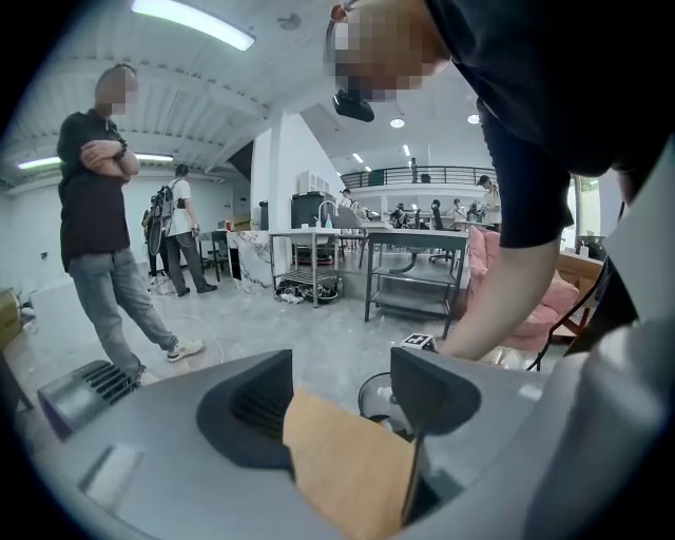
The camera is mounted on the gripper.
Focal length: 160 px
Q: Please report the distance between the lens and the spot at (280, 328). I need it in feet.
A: 4.0
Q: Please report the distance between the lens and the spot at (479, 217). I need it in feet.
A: 6.4
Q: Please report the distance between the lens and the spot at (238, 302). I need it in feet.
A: 5.4
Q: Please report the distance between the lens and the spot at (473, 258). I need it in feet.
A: 2.9
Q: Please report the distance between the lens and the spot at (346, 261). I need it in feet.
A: 8.0
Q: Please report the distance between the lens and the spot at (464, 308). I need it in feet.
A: 4.1
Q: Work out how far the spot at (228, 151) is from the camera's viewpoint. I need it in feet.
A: 8.1
